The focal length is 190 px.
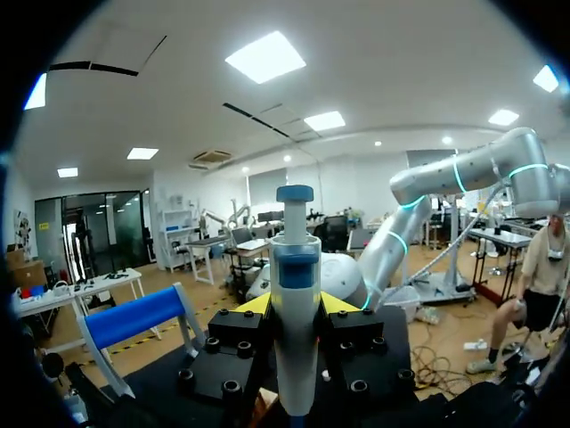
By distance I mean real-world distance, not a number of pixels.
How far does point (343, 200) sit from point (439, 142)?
3.192 metres

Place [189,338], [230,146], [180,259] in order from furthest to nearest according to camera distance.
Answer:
[180,259]
[230,146]
[189,338]

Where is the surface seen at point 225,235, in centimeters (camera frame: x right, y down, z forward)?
(-139.3, 26.7, 370.1)

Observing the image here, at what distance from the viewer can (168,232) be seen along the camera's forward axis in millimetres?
3837

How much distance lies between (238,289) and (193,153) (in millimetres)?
3056

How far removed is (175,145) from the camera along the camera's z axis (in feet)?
9.562

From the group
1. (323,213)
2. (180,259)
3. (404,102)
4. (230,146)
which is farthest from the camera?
(323,213)

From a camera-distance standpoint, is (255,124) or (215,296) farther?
(255,124)

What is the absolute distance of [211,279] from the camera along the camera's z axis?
9.915 ft

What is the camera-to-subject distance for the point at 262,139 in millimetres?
3581

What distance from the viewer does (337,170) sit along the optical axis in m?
5.209

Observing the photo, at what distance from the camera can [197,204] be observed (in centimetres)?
490.2

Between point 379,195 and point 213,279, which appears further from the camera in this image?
point 379,195

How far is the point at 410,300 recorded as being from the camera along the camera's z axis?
4.720 feet

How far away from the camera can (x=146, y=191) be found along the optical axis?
175.83 inches

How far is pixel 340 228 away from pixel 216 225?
373.1 centimetres

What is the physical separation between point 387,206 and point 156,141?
555.8 centimetres

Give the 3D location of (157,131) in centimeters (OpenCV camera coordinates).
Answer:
(-216.7, -144.8, 215.9)

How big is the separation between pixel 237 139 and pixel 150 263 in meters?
4.660

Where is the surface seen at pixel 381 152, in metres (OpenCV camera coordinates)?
(2.445, -1.946, 4.623)

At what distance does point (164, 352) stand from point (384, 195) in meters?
5.500

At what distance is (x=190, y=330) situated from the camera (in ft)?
5.281
